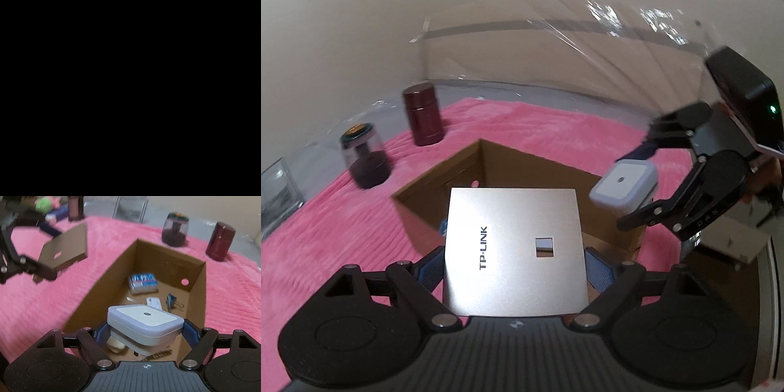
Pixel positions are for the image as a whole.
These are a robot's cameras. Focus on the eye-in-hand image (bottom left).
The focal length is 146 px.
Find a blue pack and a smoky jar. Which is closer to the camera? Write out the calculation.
Blue pack: pixel (143, 283), depth ≈ 41.9 cm
Smoky jar: pixel (175, 230), depth ≈ 64.2 cm
Compare the depths: 41.9 < 64.2
Closer: blue pack
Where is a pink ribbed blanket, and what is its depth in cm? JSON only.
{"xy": [40, 300], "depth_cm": 35.4}
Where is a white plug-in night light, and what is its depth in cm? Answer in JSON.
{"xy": [145, 324], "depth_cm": 10.8}
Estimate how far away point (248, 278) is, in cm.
59.8
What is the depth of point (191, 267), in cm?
40.5
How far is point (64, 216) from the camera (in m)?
0.83
